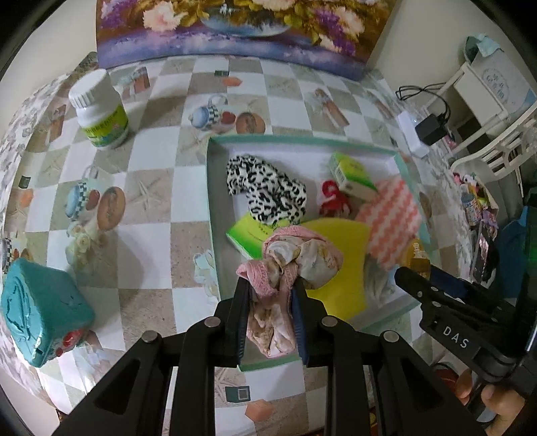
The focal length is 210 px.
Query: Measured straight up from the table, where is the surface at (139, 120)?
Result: Its height is 0.0 cm.
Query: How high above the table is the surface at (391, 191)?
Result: It's 4.3 cm up.
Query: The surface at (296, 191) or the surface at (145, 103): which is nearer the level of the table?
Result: The surface at (145, 103) is lower.
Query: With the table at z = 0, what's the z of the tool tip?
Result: The tips are 7.2 cm up.
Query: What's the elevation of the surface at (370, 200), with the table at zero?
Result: Its height is 3.4 cm.
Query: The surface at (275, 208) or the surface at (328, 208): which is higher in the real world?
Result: The surface at (275, 208) is higher.
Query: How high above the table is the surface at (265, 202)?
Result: Its height is 5.1 cm.
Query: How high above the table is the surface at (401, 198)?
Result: It's 5.3 cm up.
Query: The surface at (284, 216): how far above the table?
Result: Its height is 4.8 cm.
